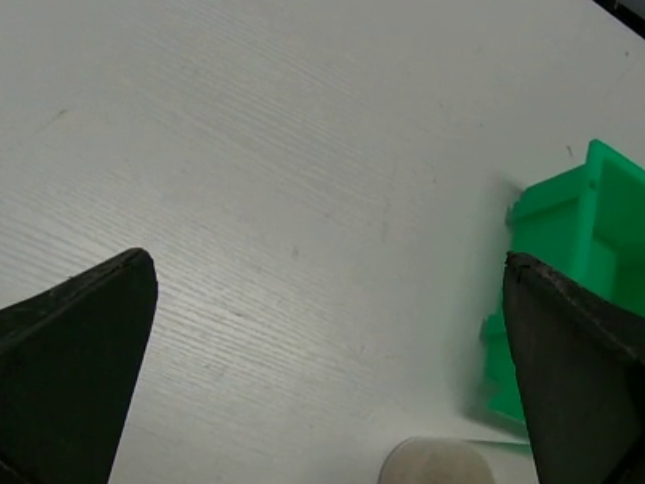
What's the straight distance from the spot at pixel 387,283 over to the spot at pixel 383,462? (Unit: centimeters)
10.6 cm.
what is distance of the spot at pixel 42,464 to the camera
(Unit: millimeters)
100 mm.
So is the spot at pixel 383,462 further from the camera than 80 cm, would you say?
No.
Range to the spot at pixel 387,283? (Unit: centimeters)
40.4 cm.
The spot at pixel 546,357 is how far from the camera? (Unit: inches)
4.6 in.
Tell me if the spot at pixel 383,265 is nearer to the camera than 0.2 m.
No.
